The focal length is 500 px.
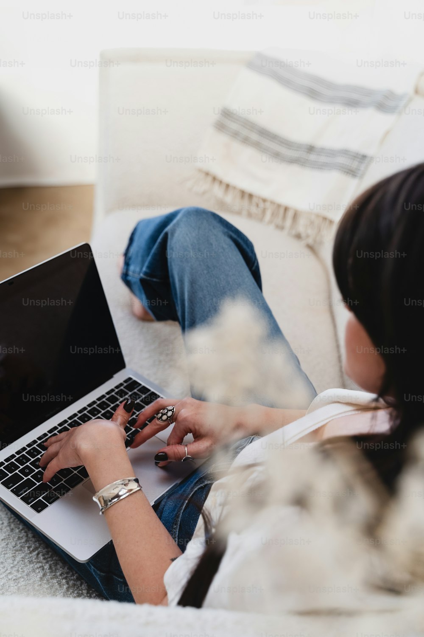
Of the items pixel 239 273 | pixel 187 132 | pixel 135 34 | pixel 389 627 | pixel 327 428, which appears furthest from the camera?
pixel 135 34

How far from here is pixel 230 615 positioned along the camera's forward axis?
442 mm

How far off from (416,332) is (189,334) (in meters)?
0.50

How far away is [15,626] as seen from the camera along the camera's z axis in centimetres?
45

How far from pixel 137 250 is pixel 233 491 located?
1.87 ft

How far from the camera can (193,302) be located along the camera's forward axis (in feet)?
2.86

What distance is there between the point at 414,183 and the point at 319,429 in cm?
34

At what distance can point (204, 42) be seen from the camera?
1.72 meters

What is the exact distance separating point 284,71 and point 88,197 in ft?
3.30

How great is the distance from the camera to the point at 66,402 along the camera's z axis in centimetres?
83

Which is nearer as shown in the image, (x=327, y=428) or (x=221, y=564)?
(x=221, y=564)

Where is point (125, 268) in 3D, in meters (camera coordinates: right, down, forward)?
(-0.18, -0.10, 1.03)

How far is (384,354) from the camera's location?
481 millimetres

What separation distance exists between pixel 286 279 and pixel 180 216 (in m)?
0.33

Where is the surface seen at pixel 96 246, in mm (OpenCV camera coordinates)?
(-280, -175, 1207)

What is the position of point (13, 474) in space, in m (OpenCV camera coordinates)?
(-0.29, 0.23, 0.72)

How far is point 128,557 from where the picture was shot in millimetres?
562

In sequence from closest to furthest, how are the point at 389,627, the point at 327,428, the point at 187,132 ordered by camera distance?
the point at 389,627, the point at 327,428, the point at 187,132

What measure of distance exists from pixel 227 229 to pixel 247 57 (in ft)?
2.18

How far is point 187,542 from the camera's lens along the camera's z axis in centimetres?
63

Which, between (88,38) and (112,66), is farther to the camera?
(88,38)

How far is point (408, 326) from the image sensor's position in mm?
441

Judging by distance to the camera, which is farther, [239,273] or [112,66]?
[112,66]
